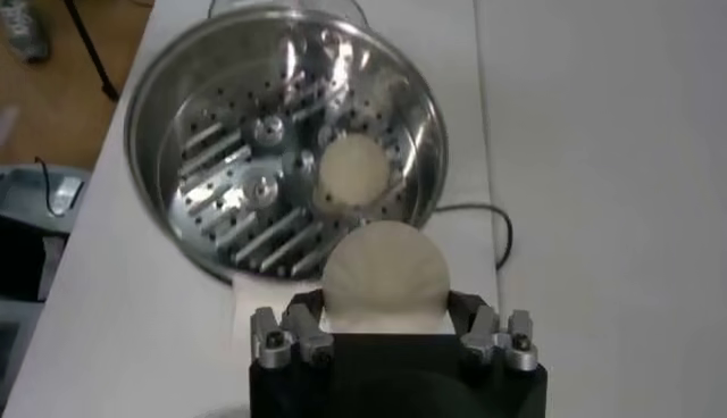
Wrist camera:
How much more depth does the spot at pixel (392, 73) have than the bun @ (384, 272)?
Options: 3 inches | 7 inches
7 inches
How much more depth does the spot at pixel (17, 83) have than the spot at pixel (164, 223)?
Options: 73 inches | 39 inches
39 inches
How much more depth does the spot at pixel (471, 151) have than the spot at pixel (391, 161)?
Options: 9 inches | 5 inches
9 inches
